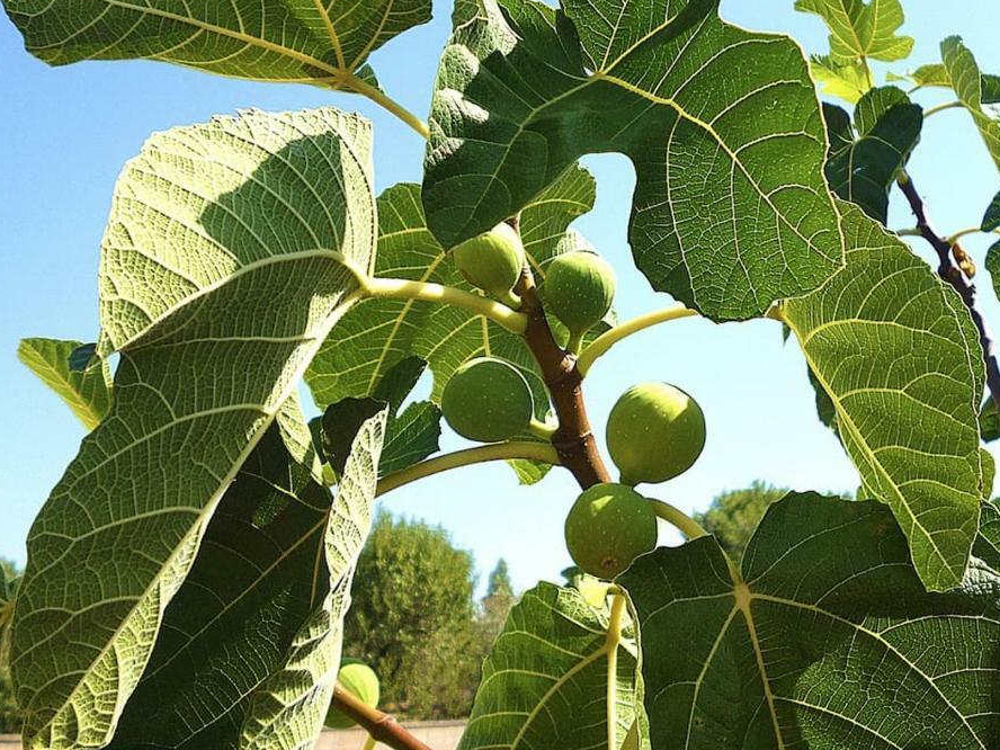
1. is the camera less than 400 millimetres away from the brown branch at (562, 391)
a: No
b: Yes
a
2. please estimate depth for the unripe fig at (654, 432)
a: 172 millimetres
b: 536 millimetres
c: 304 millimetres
b
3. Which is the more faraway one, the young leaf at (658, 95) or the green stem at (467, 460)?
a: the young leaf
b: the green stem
b
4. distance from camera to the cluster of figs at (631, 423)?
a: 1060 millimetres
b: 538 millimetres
b
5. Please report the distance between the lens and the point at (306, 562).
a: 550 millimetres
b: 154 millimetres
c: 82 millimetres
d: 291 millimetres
a
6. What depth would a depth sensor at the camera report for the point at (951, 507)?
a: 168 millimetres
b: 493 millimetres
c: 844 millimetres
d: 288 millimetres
b
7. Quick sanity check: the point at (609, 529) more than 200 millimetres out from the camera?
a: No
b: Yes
b
